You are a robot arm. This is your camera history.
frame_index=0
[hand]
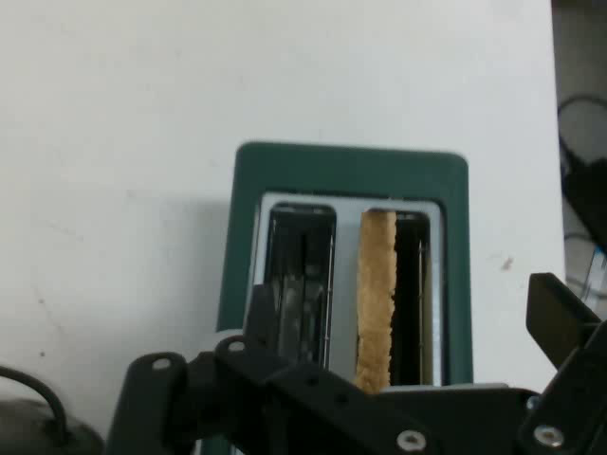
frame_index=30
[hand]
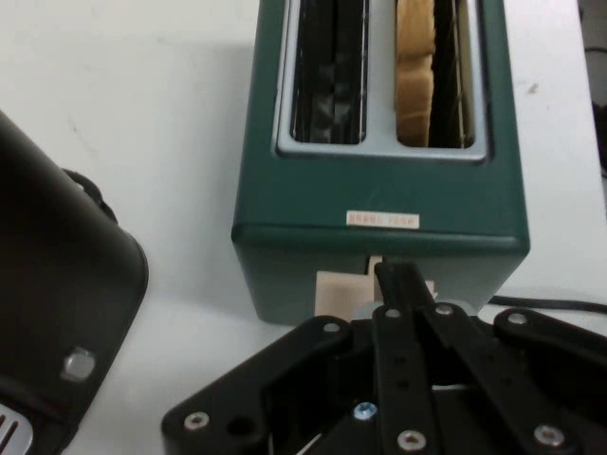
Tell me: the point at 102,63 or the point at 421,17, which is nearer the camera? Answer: Looking at the point at 102,63 and the point at 421,17, what sits nearer the lens is the point at 421,17.
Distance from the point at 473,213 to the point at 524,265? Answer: The segment joining the point at 524,265 and the point at 473,213 has a length of 7.5 in.
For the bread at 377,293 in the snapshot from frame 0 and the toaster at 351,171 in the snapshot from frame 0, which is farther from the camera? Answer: Comparing the bread at 377,293 in the snapshot from frame 0 with the toaster at 351,171 in the snapshot from frame 0, the object at greater depth is the toaster.
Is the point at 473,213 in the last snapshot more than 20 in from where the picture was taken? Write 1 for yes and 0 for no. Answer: 0
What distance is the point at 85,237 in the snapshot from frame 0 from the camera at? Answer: The point at 85,237 in the snapshot from frame 0 is at a depth of 18.6 in.
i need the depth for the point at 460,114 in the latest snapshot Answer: The camera sees the point at 460,114 in the latest snapshot at a depth of 11.0 in.
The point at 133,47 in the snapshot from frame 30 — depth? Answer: The range from the camera to the point at 133,47 in the snapshot from frame 30 is 19.5 in.
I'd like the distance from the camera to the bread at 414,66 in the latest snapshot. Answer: The range from the camera to the bread at 414,66 in the latest snapshot is 9.8 in.
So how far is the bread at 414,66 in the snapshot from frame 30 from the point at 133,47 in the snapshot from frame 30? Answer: The point at 133,47 in the snapshot from frame 30 lies at a distance from the bread at 414,66 in the snapshot from frame 30 of about 12.7 in.
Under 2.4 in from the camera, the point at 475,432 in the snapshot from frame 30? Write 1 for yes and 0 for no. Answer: 0
